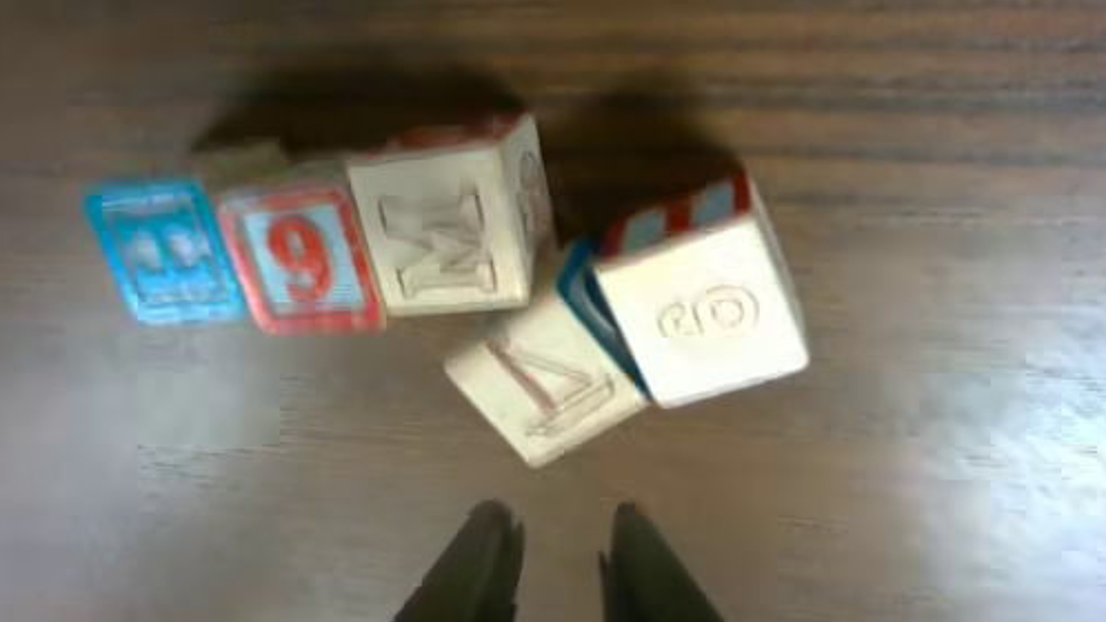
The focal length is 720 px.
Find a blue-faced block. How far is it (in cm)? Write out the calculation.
Position in the image: (161, 252)
Opposite edges: (137, 180), (188, 322)
Apparent size = √((188 − 137)² + (322 − 180)²) = 151 px
Physical size ≈ 3.1 cm
Depth = focal length × physical size / apparent size = 720 × 3.1 / 151 = 14.8 cm
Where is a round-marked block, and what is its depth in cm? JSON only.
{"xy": [702, 309], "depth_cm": 12.7}
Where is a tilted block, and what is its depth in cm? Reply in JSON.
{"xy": [545, 385], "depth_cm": 14.1}
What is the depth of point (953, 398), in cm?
15.7
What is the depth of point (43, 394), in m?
0.22
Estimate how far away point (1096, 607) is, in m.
0.17
